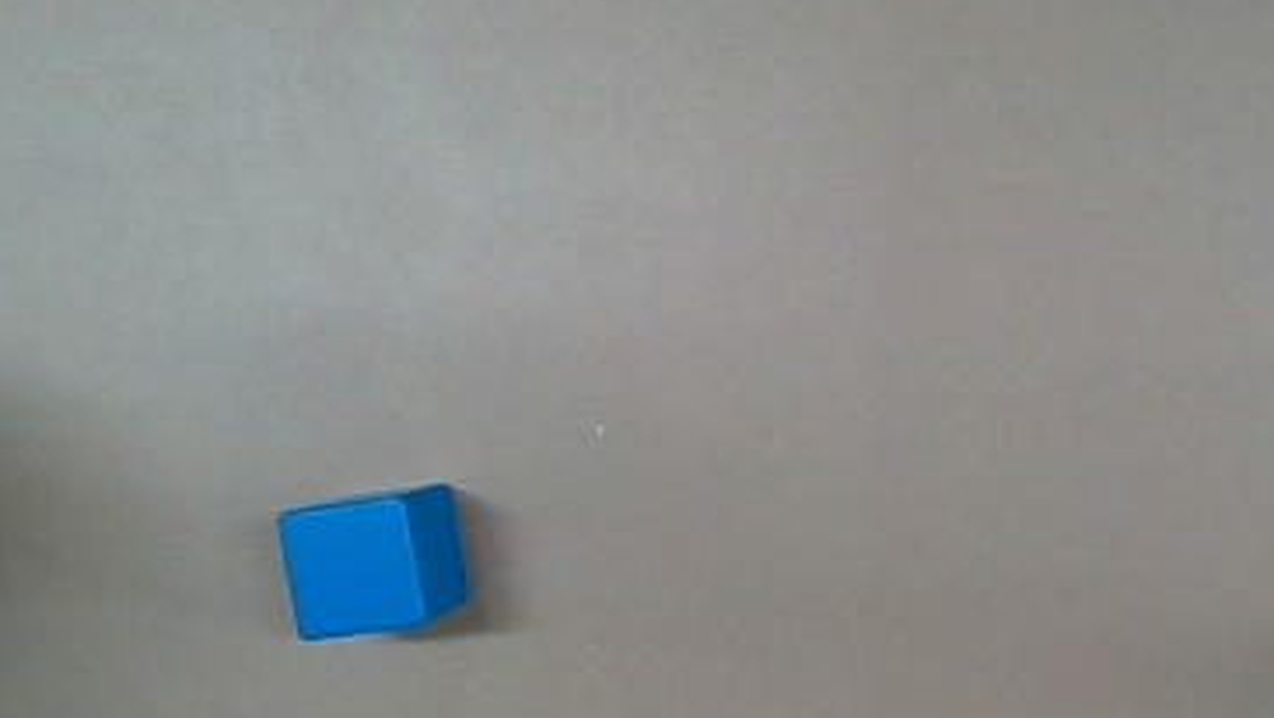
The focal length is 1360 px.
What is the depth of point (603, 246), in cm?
53.0
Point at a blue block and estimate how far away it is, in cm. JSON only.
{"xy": [376, 562], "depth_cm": 49.4}
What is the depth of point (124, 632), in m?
0.556
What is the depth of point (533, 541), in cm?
54.2
